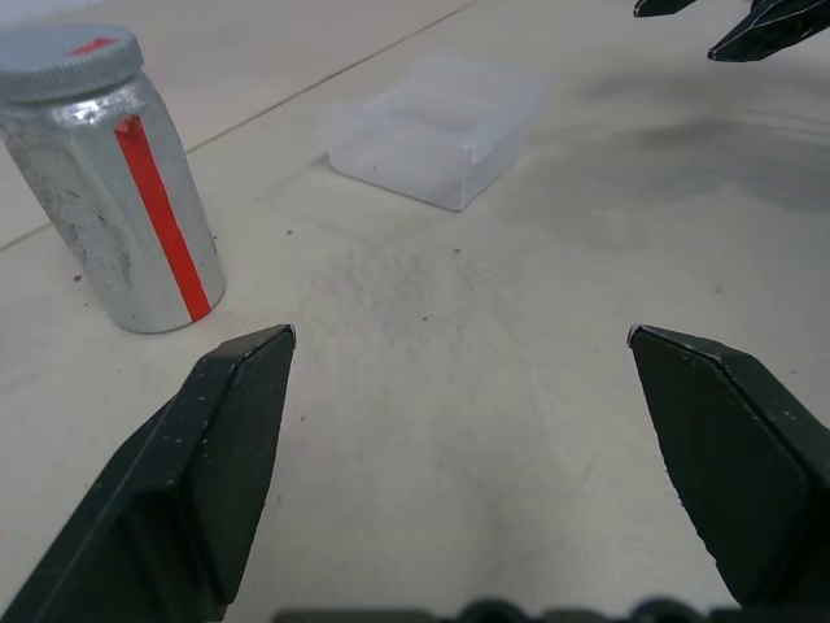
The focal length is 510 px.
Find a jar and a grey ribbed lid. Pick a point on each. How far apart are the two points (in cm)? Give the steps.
Jar: pixel (87, 130), depth ≈ 16.0 cm
Grey ribbed lid: pixel (70, 59), depth ≈ 15.1 cm
Offset across the image ≈ 1.8 cm
Depth offset = 16.0 - 15.1 = 0.9 cm
Total distance = √(offset across the image² + depth offset²) = √(1.8² + 0.9²) = 2.0 cm
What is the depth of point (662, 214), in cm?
27.4
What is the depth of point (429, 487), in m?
0.168
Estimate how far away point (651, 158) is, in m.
0.314
